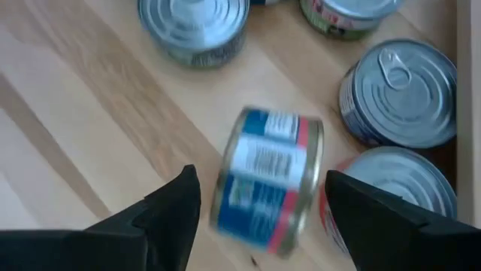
Suppose the silver-lidded tin at column 398, row 91 and a cup placed at the exact middle of the image trade positions. Which way does the silver-lidded tin at column 398, row 91 travel, left or right? Answer in JSON.
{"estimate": "left"}
With x growing to the right, is centre_x minus the pull-tab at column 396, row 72's x less than zero? Answer in JSON.
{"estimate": "yes"}
Lit by the same flash from equal distance, which of the pull-tab or the silver-lidded tin at column 398, row 91 would block less of the light? Answer in JSON.
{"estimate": "the pull-tab"}
Pushing it toward the image centre, which direction does the pull-tab go: left or right? Answer in JSON.
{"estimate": "left"}
